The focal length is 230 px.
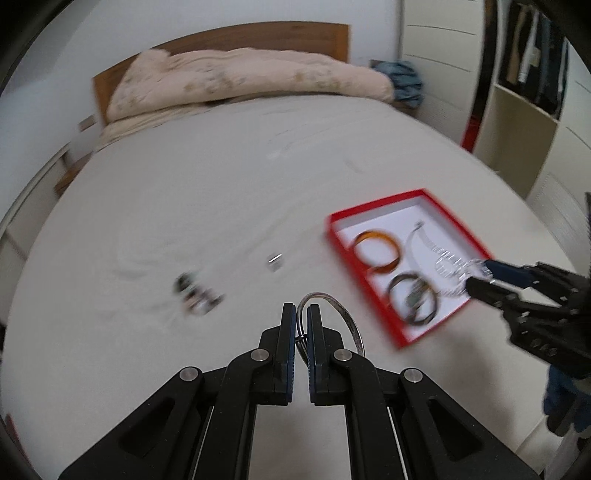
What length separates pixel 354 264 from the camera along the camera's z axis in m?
0.29

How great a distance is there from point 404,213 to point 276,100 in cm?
92.7

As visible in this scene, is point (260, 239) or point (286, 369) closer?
point (286, 369)

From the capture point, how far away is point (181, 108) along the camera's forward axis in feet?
2.89

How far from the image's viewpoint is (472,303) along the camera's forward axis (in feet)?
0.84

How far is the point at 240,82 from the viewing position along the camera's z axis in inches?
33.71

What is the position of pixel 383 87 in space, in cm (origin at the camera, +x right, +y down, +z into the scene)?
(47.2, -93.6, 98.8)

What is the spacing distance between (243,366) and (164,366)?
229 millimetres

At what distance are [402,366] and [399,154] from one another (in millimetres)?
538

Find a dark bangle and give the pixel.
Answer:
(413, 303)

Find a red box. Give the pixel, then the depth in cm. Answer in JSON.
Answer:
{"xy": [369, 291], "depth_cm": 26.7}

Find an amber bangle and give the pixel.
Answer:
[377, 252]

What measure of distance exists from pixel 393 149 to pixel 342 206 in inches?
13.09

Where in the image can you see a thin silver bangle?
[341,317]

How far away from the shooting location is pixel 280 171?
47.0 centimetres

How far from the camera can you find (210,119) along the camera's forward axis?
2.636 feet

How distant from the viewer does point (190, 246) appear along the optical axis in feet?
1.09

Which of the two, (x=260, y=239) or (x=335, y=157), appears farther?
(x=335, y=157)

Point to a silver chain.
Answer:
(443, 258)

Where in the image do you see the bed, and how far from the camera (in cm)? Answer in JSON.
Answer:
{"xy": [221, 192], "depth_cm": 42.4}

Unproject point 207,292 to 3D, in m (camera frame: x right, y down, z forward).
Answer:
(-0.123, 0.054, 0.280)

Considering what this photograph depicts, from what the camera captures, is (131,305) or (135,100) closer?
(131,305)

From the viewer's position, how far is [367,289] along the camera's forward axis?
27.0 centimetres
